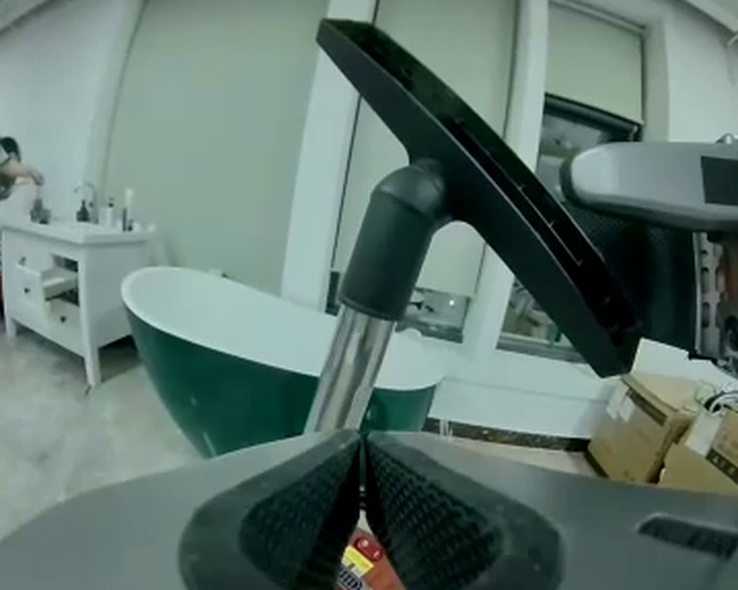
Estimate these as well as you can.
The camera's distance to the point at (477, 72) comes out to 1.36 meters.
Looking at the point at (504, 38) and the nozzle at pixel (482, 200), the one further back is the point at (504, 38).
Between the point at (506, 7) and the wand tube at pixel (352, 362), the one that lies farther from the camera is the point at (506, 7).
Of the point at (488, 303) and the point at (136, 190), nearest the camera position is the point at (488, 303).
